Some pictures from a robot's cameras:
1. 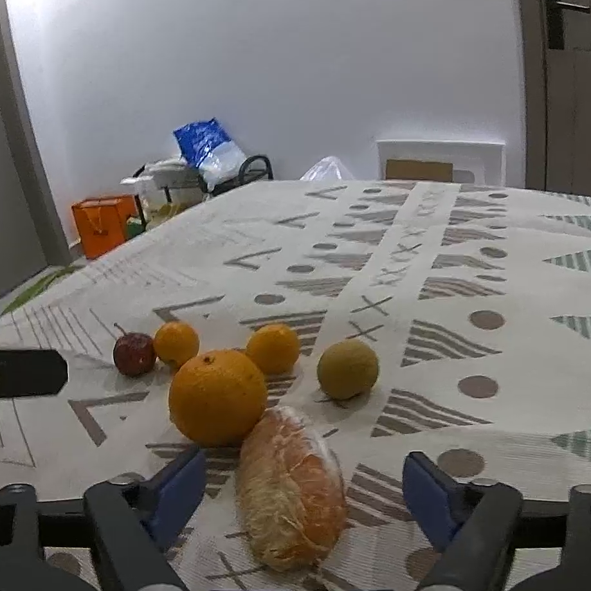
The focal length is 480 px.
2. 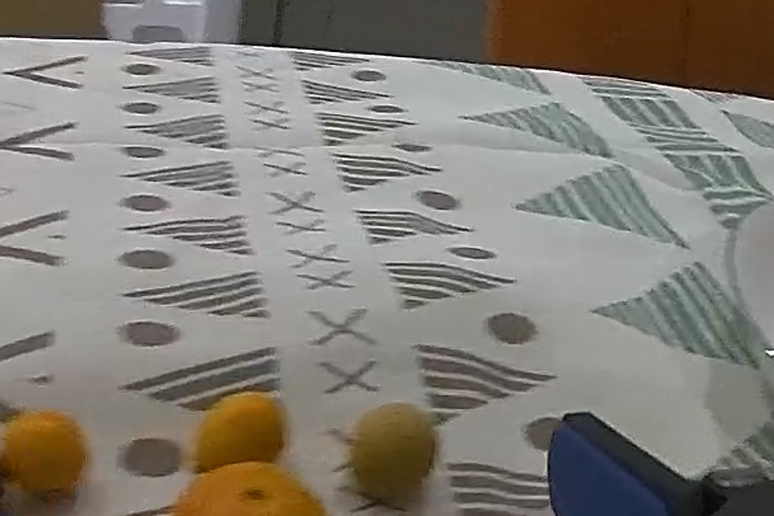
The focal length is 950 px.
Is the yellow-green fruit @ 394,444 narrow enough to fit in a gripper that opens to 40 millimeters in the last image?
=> yes
